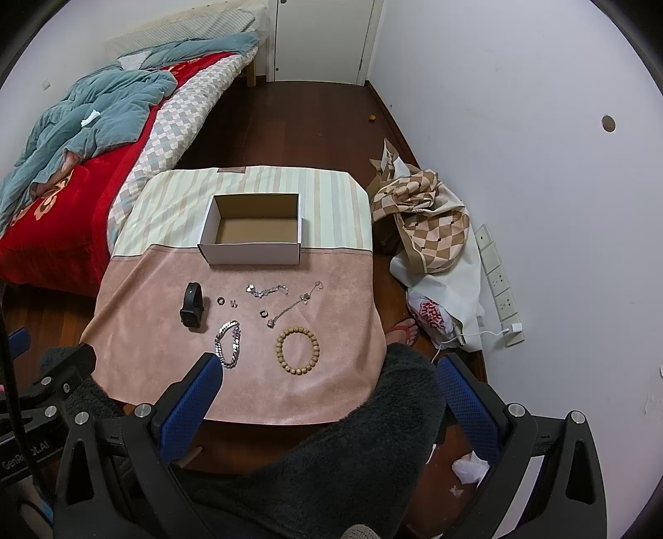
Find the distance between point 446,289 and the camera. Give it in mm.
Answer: 797 millimetres
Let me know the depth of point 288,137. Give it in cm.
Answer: 138.1 centimetres
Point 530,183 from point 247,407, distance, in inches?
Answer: 35.8 inches
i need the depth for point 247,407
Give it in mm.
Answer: 356 millimetres
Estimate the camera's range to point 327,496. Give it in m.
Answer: 0.250 metres
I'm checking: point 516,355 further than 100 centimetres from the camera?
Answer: No
